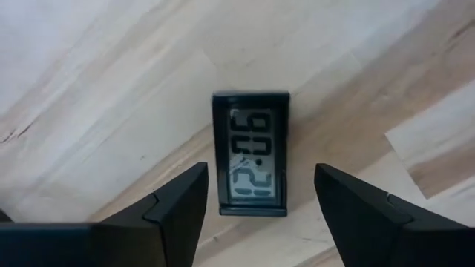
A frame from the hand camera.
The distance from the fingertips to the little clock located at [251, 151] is 1.8 cm.
